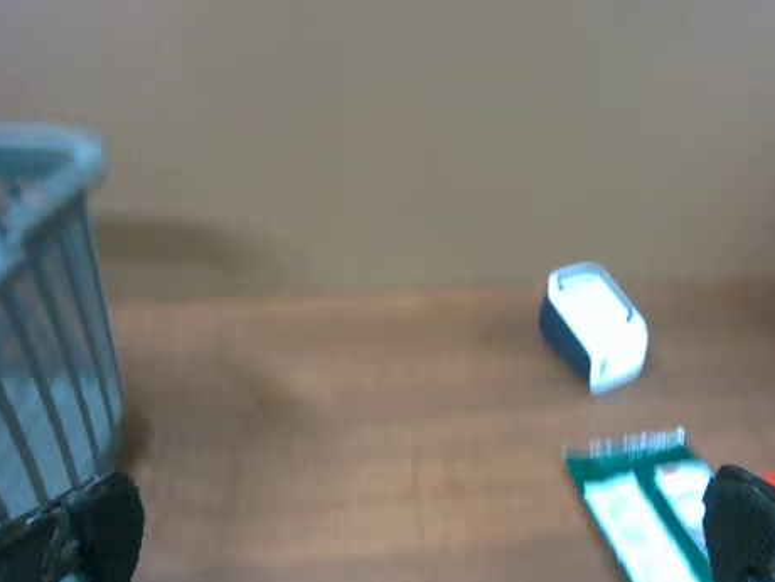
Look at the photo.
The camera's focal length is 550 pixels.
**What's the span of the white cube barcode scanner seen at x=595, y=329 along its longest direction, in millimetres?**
154

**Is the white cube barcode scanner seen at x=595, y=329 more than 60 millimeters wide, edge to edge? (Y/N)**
Y

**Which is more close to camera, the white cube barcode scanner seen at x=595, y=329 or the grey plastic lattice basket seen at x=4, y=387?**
grey plastic lattice basket

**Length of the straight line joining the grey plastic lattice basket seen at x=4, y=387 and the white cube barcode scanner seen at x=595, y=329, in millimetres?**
526

